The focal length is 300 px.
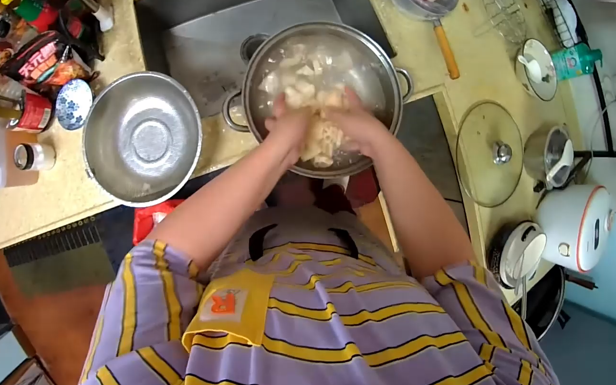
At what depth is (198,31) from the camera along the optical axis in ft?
2.354

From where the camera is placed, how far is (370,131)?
452 millimetres

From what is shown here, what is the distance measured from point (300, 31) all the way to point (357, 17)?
1.046 feet

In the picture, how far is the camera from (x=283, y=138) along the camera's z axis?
427mm

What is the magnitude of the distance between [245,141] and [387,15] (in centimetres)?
45.2

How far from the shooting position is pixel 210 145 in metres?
0.576

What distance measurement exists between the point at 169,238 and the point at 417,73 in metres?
0.622

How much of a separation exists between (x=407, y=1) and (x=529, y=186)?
66.1cm

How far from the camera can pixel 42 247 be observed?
1222mm

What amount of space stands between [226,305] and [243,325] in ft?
0.091

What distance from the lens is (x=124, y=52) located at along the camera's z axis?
20.14 inches

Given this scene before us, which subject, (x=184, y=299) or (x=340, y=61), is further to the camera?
(x=340, y=61)

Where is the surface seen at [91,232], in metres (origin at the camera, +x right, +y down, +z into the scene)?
(-1.163, 0.270, 1.288)

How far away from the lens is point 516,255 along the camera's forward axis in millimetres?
609

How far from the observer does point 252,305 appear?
25.2cm

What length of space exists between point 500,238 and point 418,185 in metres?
0.458

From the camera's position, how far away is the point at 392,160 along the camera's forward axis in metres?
0.422

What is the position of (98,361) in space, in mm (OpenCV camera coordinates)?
(-170, 153, 171)

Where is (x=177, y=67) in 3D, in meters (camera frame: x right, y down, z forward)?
(-0.384, -0.356, 0.744)
